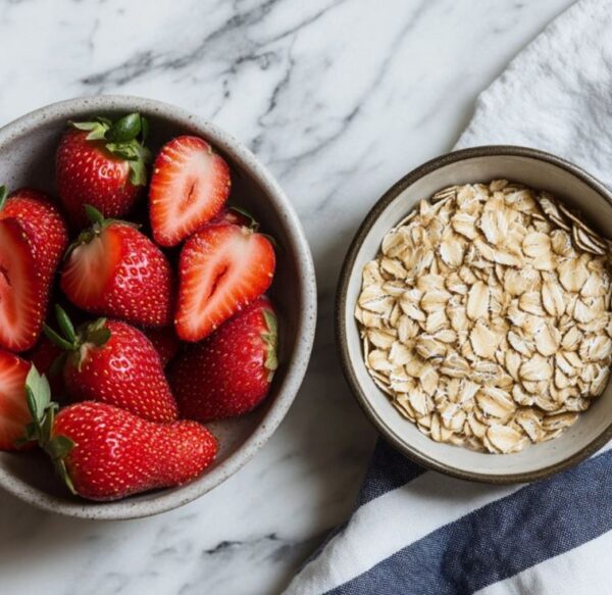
### How far does the whole strawberry seen at <115, 446> lie from the point of view of this shot? Tell me briefly.
Close to 45.3 centimetres.

### how far is the halved strawberry seen at <220, 277> from the whole strawberry seen at <115, 446> in real life
Tell me briefly.
About 5.9 centimetres apart.

### distance camera pixel <99, 327>
Tell me briefly.
Around 46.0 centimetres.

### Is pixel <444, 107> more remote from the camera than the green strawberry calyx seen at <46, 425>?
Yes

### I want to know how far the green leaf on strawberry seen at <122, 141> is from the camera. Tell me briefly.
46.4 centimetres, roughly.

### Estimate the real-world distance between the green leaf on strawberry seen at <122, 141> and the green strawberry calyx seen at <46, 425>. Answer in a sentence.
It's about 8.4 centimetres.

